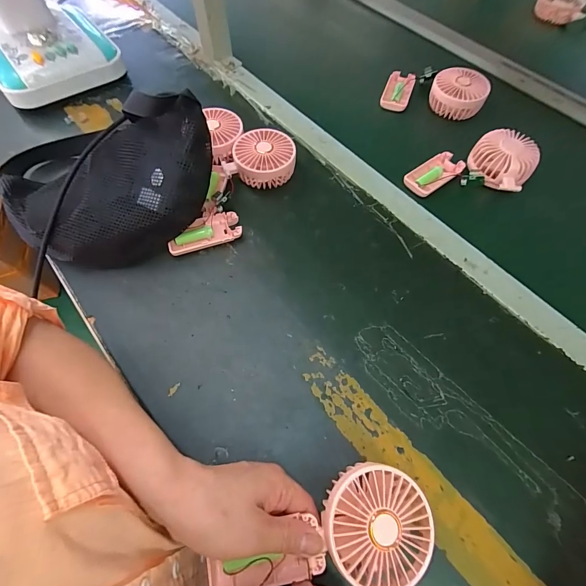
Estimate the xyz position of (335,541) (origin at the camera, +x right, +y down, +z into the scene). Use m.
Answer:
(0.033, 0.190, 0.254)

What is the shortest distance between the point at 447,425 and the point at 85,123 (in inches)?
27.13

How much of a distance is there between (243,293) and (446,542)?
0.316 metres

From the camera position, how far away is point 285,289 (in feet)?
1.346

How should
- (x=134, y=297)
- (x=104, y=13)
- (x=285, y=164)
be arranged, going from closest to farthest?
1. (x=134, y=297)
2. (x=285, y=164)
3. (x=104, y=13)

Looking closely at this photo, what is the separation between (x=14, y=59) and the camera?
53.6 cm

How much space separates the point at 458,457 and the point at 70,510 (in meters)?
0.321

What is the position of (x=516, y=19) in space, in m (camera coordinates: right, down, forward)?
(0.459, -0.562, 0.679)

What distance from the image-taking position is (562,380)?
35.5 centimetres

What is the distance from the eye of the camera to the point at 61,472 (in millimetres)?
181

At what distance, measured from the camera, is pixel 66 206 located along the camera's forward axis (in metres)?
0.382

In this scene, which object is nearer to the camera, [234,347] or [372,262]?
[234,347]

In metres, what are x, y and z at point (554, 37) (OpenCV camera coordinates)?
(0.527, -0.513, 0.665)

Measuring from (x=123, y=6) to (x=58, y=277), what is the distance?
2.167 ft

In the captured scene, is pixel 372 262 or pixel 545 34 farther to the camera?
pixel 545 34

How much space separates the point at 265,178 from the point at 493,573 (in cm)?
48.1

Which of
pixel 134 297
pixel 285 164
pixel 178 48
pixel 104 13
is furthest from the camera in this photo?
pixel 104 13

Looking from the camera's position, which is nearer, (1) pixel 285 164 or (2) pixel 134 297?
(2) pixel 134 297

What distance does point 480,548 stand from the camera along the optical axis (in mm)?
292

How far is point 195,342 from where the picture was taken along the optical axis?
379mm

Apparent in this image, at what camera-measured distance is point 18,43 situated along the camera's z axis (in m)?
0.551

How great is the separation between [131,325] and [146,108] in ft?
0.802

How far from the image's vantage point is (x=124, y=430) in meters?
0.256
